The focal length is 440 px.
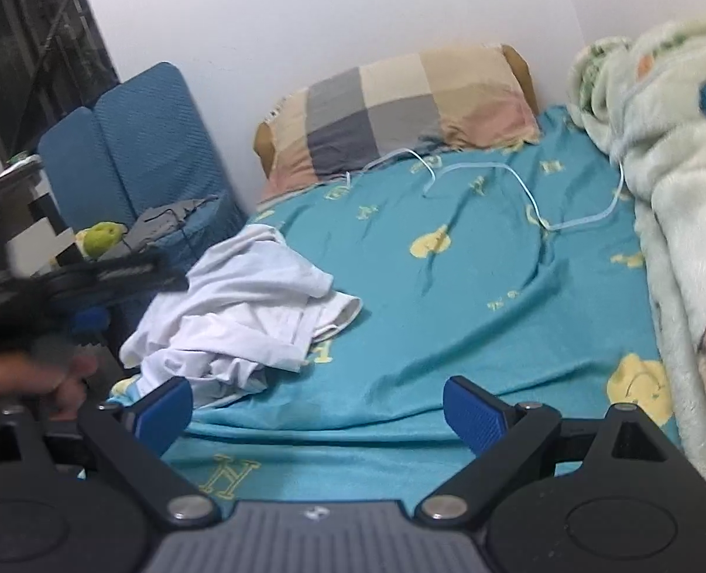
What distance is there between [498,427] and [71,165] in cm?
172.3

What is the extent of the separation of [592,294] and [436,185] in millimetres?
433

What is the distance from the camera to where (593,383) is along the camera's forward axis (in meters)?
0.32

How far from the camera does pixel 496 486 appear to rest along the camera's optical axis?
0.06 metres

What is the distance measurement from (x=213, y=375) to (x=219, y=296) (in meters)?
0.09

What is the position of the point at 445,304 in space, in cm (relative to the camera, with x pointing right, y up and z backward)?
(10.1, -2.0, -46.6)

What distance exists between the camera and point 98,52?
1.33m

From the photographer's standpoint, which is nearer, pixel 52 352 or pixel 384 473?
pixel 52 352

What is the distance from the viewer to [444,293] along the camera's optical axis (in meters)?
0.48

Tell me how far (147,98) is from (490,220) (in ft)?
4.14

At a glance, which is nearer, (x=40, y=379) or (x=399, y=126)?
(x=40, y=379)

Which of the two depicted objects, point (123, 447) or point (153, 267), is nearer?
point (123, 447)

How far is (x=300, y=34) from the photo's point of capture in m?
1.19

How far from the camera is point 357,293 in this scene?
54.4 centimetres

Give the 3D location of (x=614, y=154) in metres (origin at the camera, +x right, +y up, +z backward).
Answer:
(0.361, 0.176, -0.499)

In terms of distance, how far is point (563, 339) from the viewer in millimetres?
368

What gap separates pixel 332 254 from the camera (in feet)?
2.22

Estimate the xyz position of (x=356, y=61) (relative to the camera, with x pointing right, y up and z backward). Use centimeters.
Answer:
(1.9, 68.8, -121.1)

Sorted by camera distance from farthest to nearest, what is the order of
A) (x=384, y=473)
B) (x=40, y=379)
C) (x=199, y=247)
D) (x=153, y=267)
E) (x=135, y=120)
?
(x=135, y=120) > (x=199, y=247) > (x=384, y=473) > (x=153, y=267) > (x=40, y=379)

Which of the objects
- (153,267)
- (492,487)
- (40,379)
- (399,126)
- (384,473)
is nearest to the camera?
(492,487)

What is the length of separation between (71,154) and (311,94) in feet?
3.13

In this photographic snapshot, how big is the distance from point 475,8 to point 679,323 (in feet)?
3.98

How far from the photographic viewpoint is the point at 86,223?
4.650ft
